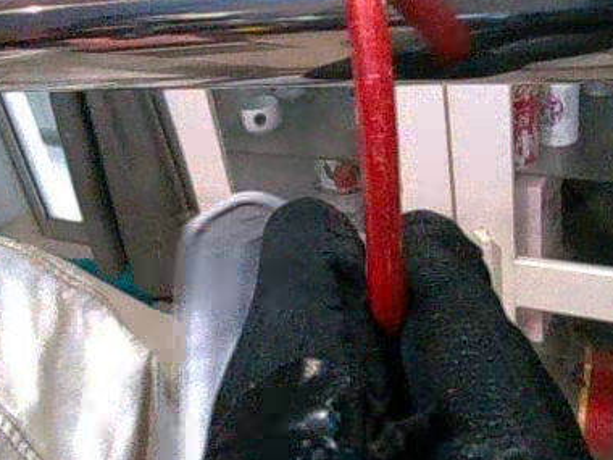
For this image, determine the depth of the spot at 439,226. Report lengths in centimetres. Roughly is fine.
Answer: 9 cm
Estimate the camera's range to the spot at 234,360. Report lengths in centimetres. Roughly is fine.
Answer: 7 cm
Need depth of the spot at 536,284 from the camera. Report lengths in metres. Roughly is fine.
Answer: 0.68 m
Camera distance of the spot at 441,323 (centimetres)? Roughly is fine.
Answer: 7 cm
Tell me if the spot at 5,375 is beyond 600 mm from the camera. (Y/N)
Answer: N
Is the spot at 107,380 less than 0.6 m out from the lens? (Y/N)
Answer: Y
